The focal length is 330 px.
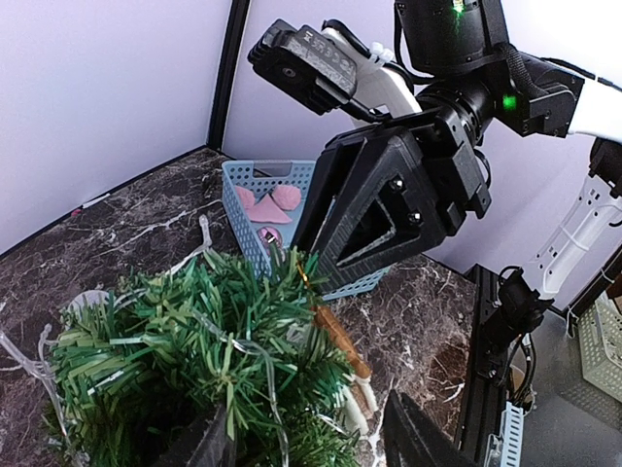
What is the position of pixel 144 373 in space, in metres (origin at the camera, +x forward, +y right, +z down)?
(0.112, -0.062, 0.054)

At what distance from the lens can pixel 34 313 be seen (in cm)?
34.1

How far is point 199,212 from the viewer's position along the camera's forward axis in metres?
0.595

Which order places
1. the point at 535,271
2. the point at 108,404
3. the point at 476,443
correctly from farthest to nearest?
the point at 535,271 > the point at 476,443 > the point at 108,404

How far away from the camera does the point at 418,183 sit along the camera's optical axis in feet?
0.527

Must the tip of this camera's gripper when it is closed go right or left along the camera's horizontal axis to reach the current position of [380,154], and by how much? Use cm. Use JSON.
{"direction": "right", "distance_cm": 3.4}

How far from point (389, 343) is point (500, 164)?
41.9cm

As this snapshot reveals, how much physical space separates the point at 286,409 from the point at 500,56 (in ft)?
0.796

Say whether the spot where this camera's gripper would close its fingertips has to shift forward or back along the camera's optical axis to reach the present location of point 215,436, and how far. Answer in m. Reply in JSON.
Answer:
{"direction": "back", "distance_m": 0.023}

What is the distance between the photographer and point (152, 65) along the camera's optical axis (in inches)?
21.22

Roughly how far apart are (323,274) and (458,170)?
84mm

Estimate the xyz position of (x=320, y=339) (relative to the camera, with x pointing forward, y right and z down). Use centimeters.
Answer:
(14.8, 0.8, 4.8)

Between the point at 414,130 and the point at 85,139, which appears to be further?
the point at 85,139

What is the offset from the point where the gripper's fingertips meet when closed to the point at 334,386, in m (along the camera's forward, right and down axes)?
(0.040, 0.011, 0.011)

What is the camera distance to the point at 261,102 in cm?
75.5

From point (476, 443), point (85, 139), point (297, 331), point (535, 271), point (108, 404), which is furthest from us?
point (85, 139)

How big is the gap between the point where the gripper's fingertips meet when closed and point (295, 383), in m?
0.039

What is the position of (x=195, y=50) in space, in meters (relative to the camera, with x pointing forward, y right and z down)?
(0.621, -0.232, -0.399)

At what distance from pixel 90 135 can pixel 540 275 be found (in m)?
0.769

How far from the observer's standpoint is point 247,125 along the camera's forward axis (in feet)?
2.639

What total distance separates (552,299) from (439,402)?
0.773 feet

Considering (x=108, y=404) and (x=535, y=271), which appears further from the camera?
(x=535, y=271)

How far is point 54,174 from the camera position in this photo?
456mm

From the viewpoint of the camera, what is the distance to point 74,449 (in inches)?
3.17

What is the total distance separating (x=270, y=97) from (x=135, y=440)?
2.477 ft

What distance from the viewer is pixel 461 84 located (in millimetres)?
194

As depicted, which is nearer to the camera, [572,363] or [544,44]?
[544,44]
